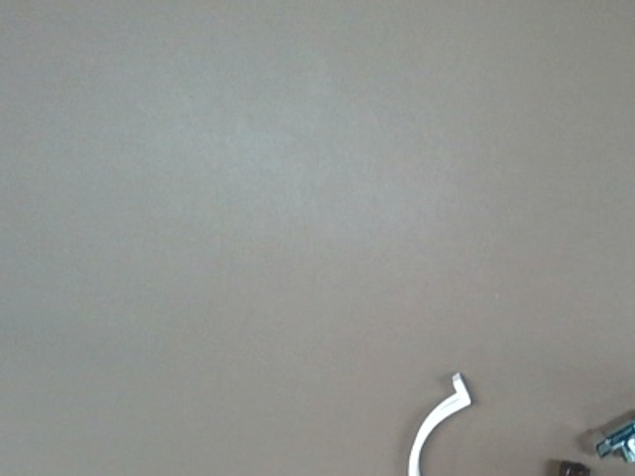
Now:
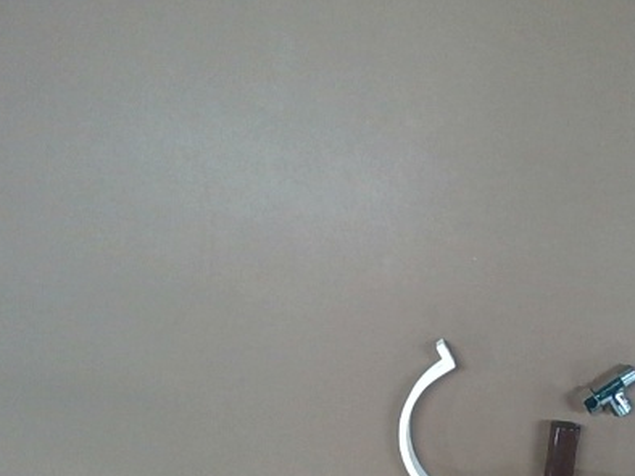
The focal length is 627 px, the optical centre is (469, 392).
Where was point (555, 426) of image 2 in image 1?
[564, 467]
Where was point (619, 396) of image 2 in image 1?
[631, 442]
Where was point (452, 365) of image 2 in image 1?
[467, 400]
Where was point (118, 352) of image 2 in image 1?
[127, 363]
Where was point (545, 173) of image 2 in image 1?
[574, 215]
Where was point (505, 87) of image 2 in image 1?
[540, 127]
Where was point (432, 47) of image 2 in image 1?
[470, 80]
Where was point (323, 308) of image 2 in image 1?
[340, 334]
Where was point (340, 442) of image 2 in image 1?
[348, 468]
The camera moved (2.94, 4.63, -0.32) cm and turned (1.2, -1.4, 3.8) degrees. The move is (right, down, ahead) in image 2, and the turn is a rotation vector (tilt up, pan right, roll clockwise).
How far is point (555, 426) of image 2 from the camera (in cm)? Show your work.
In image 1: (564, 467)
Lens distortion: small
Corrected for the turn = (564, 467) rotated by (-1.2, 1.4, -3.8) degrees = (585, 474)
Parallax in y = 474 - 426 = 48 px
Pixels from centre = 474 - 392 = 82 px
Depth = (focal length * move down - pixels from centre * move ahead) / parallax = (627 * 4.63 - 82 * (-0.32)) / 48 = (2903.01 - (-26.24)) / 48 = 2929.25 / 48 = 61.0 cm
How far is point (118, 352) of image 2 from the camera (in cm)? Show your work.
In image 1: (127, 363)
Lens distortion: small
Corrected for the turn = (127, 363) rotated by (-1.2, 1.4, -3.8) degrees = (146, 398)
Parallax in y = 398 - 352 = 46 px
Pixels from centre = 398 - 392 = 6 px
Depth = (focal length * move down - pixels from centre * move ahead) / parallax = (627 * 4.63 - 6 * (-0.32)) / 46 = (2903.01 - (-1.92)) / 46 = 2904.93 / 46 = 63.2 cm
